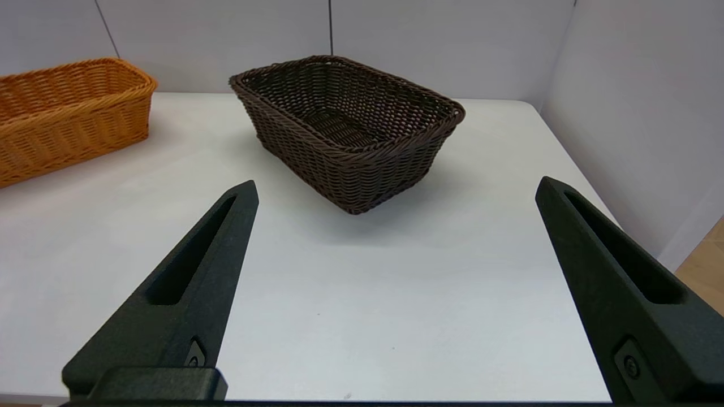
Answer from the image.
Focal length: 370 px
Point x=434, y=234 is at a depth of forty centimetres.
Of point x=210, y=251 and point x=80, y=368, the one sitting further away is point x=210, y=251.
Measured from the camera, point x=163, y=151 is fifty-four centimetres away.
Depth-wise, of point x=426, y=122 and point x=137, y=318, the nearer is point x=137, y=318.
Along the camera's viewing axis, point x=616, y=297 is eight centimetres out.
